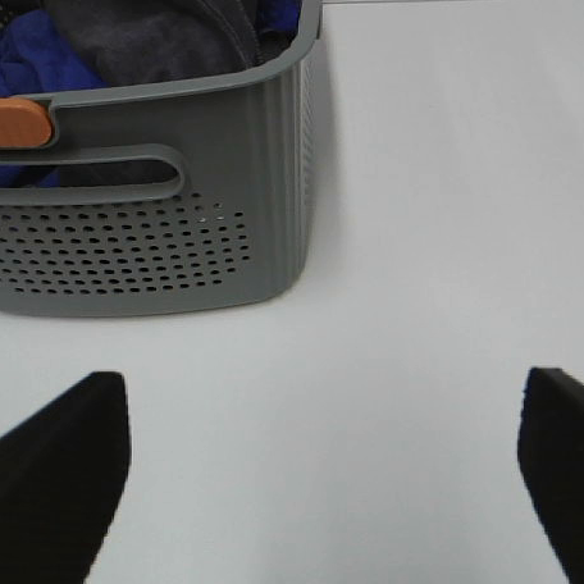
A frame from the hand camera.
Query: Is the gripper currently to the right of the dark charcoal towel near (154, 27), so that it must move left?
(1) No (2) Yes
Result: (2)
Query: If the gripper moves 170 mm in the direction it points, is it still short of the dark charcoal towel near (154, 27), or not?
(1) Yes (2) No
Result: (1)
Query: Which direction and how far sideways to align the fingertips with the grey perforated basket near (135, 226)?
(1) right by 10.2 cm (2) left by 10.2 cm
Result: (2)
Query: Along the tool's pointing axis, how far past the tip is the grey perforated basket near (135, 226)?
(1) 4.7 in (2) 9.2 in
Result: (2)
